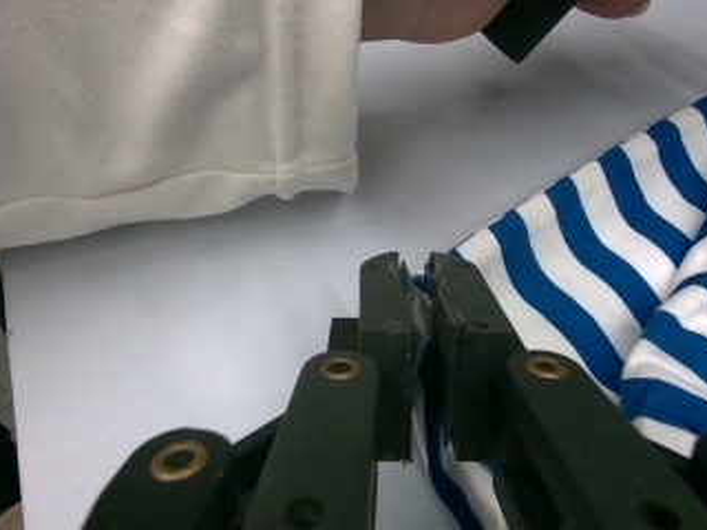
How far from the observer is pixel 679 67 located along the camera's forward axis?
16.3 centimetres

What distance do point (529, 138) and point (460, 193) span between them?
0.107 ft

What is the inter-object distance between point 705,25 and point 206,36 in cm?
18.8

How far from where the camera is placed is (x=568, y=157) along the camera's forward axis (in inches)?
5.66

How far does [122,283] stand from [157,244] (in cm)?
1.5

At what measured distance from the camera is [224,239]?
5.50 inches

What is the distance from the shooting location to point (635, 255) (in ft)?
0.411

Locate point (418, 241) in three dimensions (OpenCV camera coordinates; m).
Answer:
(0.018, -0.006, 0.132)

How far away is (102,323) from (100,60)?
67 millimetres

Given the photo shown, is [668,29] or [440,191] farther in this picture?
[668,29]

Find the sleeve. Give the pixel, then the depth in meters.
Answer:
[127, 111], 0.101 meters

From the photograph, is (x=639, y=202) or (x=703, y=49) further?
(x=703, y=49)

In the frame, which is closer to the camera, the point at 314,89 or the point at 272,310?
the point at 314,89

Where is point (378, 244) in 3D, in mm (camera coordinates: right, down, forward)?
(7, -6, 133)

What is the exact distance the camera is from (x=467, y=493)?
7.8 centimetres

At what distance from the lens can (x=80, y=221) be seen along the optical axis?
0.395ft

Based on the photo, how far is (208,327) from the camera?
124mm

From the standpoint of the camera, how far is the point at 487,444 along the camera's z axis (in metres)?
0.078
